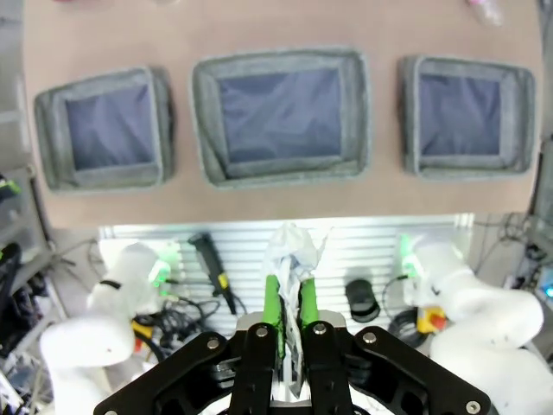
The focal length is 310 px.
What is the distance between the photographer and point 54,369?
451 millimetres

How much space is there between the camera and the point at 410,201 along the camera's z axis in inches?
24.02

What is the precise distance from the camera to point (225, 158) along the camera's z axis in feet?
1.898

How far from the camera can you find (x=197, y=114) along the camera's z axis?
492 mm

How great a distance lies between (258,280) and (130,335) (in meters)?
0.394

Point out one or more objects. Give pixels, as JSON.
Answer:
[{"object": "white plastic bag", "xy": [293, 249]}]

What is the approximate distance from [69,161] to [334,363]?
0.707m

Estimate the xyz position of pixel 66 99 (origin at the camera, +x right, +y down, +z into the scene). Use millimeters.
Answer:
(-441, -244, 536)

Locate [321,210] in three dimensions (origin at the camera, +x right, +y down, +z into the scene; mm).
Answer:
(91, -10, 625)

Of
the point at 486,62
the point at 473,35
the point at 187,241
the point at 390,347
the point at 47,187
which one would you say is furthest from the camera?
the point at 187,241

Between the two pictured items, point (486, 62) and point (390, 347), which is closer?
point (390, 347)

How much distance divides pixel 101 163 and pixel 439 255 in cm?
81.4

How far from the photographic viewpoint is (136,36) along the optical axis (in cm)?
50.4

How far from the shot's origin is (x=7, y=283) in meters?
1.245

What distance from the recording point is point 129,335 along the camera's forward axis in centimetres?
54.2

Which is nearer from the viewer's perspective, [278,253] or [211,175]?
[278,253]

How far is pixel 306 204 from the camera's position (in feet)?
2.037
